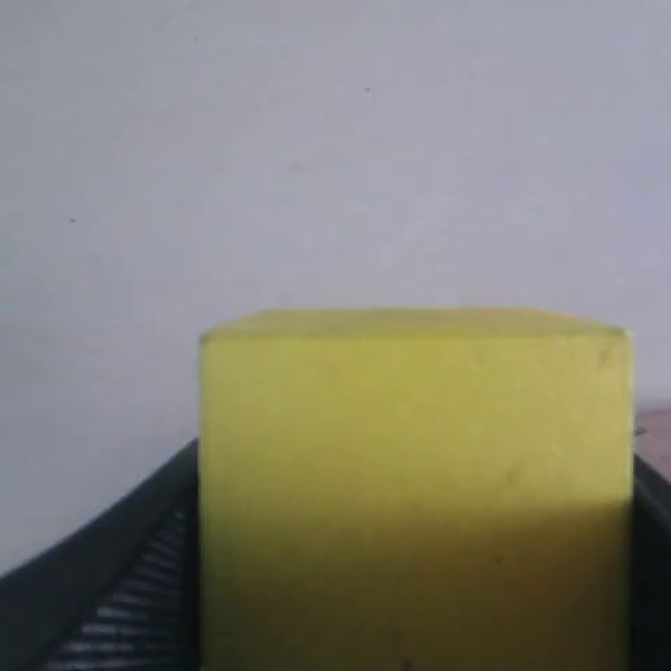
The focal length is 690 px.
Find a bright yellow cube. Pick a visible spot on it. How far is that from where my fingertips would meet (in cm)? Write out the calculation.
Where the fingertips would meet: pixel (420, 487), depth ≈ 12.0 cm
Bright yellow cube: pixel (415, 471), depth ≈ 9.9 cm
Forward = object depth - fingertip depth = 9.9 - 12.0 = -2.1 cm
Right of the fingertips ≈ -0.1 cm
Down from the fingertips ≈ -0.8 cm
Distance = √(forward² + right² + down²) = √((-2.1)² + (-0.1)² + (-0.8)²) = 2.2 cm
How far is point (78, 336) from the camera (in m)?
0.26
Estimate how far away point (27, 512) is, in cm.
26.9
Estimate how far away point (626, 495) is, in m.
0.10
